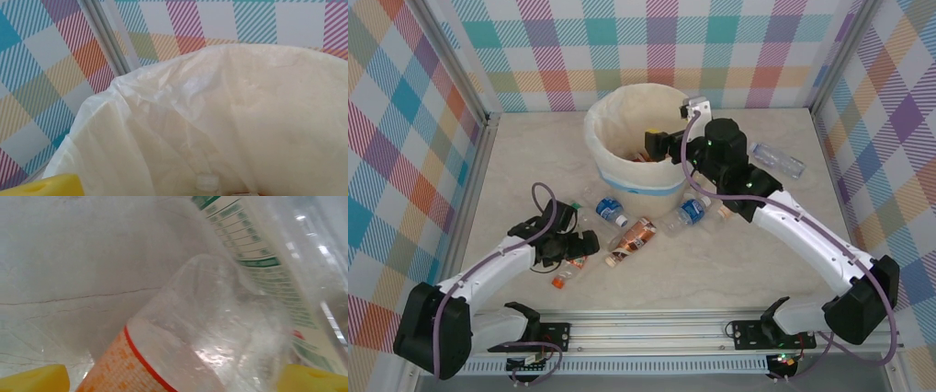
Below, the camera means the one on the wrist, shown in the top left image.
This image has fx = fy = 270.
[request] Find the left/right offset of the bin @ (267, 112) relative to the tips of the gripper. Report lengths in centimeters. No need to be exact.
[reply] 7cm to the right.
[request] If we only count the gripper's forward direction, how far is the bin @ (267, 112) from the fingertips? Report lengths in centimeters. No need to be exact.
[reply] Approx. 21cm.
